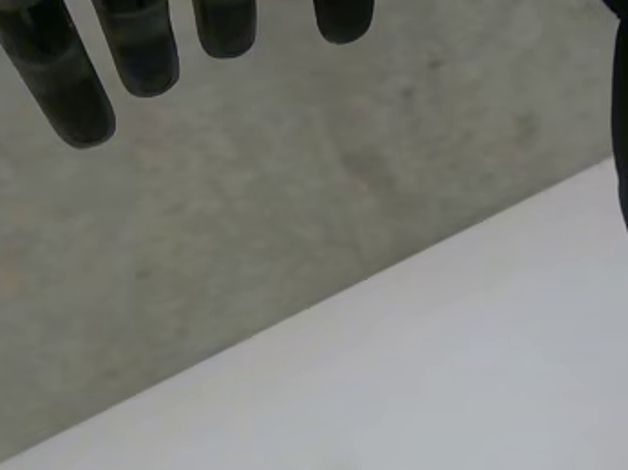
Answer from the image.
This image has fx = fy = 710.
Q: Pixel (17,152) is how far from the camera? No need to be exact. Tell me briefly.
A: About 24 inches.
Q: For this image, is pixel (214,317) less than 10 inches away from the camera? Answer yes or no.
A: no
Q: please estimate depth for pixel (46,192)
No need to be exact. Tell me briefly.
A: Pixel (46,192) sits about 25 inches away.
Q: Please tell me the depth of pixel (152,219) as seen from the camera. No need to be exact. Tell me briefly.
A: 26 inches.
